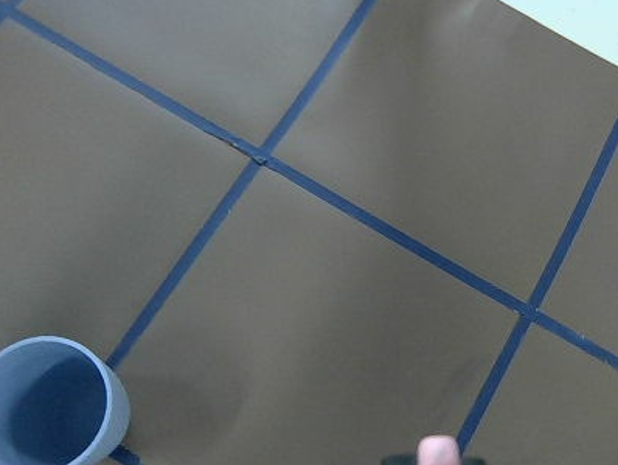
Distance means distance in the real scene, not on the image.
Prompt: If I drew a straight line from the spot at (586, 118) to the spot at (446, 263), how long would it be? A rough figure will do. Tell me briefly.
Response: I'd say 18 cm.

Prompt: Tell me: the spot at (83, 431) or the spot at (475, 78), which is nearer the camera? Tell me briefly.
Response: Should be the spot at (83, 431).

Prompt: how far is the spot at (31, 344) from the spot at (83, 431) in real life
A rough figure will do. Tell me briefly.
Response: Approximately 11 cm.

